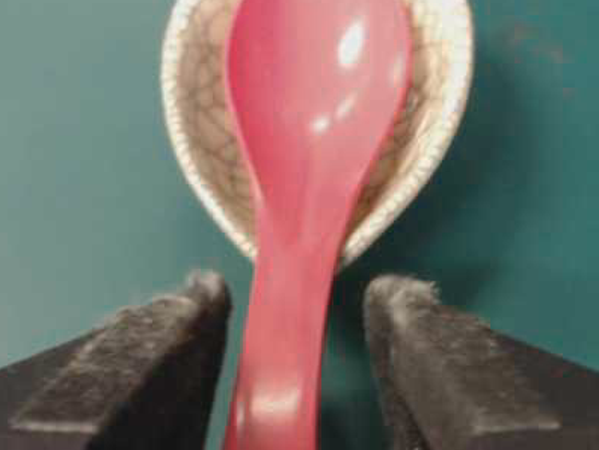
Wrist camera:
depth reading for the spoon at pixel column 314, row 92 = 20.1 centimeters
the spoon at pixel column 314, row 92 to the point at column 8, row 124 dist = 7.7 centimeters
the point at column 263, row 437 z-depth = 16.3 centimeters
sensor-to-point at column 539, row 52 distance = 23.3 centimeters
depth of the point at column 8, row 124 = 23.1 centimeters
